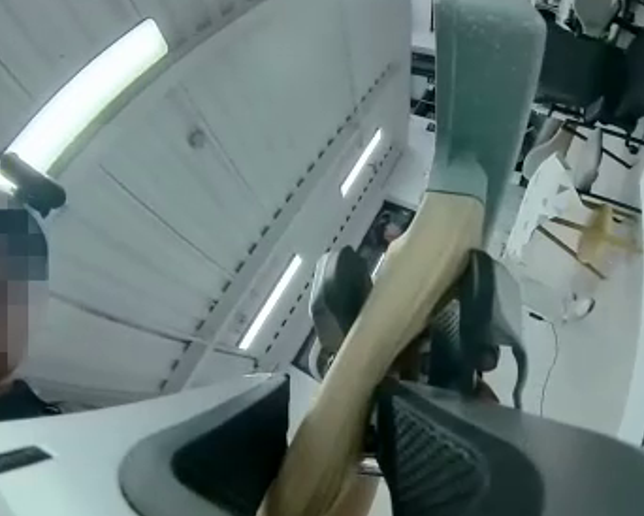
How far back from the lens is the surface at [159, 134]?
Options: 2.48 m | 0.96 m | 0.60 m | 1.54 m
1.54 m

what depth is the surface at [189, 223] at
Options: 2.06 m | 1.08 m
2.06 m

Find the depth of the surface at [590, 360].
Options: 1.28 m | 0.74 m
1.28 m

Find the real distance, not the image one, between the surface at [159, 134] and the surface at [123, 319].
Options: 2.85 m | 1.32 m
1.32 m

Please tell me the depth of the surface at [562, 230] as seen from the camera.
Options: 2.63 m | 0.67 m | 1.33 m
1.33 m

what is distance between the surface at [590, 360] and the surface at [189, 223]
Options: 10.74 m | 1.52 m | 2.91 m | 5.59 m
2.91 m

